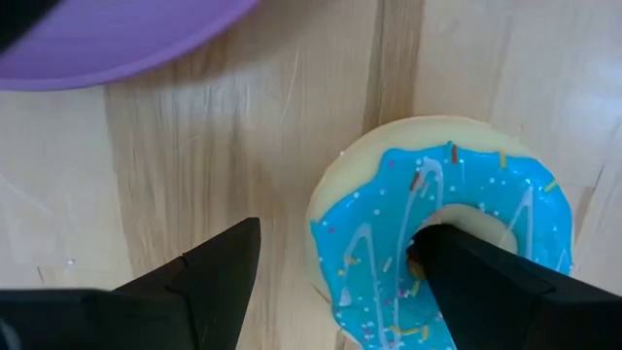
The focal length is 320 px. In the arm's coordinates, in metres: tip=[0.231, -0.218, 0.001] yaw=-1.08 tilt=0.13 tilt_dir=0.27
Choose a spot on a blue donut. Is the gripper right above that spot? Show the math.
Blue donut: at (387, 219)
Where the gripper would land: (342, 233)
Offset right in the image ≈ 0.010 m
Offset up in the image ≈ 0.014 m
Image right, in the arm's axes = (cos(yaw), sin(yaw)) = (cos(-1.08), sin(-1.08)) = (0.471, -0.882)
Image up, in the arm's axes = (-sin(yaw), cos(yaw)) = (0.882, 0.471)
Move = offset right × image right + offset up × image up = 0.010 × (0.471, -0.882) + 0.014 × (0.882, 0.471) = (0.017, -0.002) m
New position = tip + move = (0.231, -0.218) + (0.017, -0.002) = (0.248, -0.220) m
Distance to move = √(0.017² + (-0.002)²) = 0.017 m
Lined up (within 0.02 m)? 0.017 < 0.02, so yes
